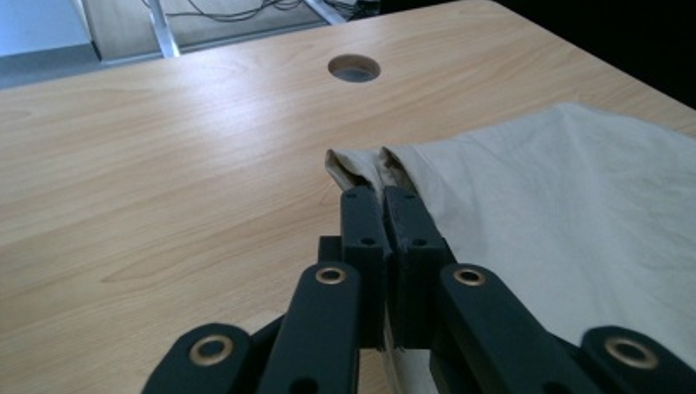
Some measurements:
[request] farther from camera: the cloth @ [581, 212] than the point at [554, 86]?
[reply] No.
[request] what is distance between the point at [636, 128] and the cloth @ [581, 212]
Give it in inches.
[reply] Approx. 4.6 in.
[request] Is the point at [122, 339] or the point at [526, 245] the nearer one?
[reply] The point at [122, 339].
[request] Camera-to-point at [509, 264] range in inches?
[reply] Approx. 8.3 in.
